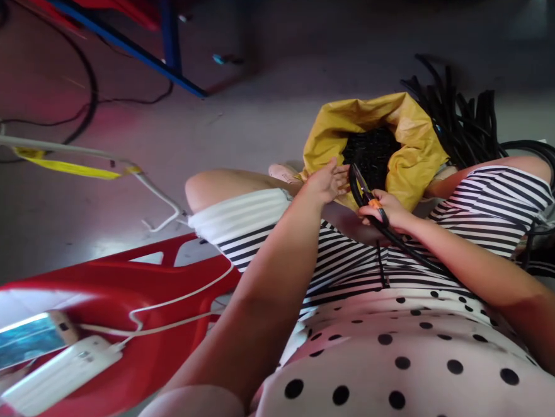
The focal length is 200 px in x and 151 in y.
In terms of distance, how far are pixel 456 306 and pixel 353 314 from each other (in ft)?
0.453

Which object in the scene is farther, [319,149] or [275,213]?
[319,149]

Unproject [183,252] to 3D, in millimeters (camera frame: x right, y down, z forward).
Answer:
(-329, 231, 1090)

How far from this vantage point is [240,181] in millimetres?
417

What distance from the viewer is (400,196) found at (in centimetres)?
54.9

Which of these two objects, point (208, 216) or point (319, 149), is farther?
point (319, 149)

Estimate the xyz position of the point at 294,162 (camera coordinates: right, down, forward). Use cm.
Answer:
(6.4, -24.7, 88.9)

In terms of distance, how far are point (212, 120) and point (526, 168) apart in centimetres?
111.9

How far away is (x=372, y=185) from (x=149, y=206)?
0.919 meters

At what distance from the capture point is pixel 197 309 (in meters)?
0.524

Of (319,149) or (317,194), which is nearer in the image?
(317,194)

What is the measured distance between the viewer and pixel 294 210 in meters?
0.376

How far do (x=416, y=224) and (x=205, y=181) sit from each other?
35.3cm

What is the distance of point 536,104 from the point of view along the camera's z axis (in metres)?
0.462

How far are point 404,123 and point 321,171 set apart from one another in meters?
0.374

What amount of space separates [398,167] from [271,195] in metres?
0.404

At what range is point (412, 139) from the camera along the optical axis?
20.11 inches

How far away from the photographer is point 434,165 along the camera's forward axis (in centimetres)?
56.4

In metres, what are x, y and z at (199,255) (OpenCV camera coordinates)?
(-0.274, 0.245, 1.055)

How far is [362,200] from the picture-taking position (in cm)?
38.3

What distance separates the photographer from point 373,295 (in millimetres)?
254
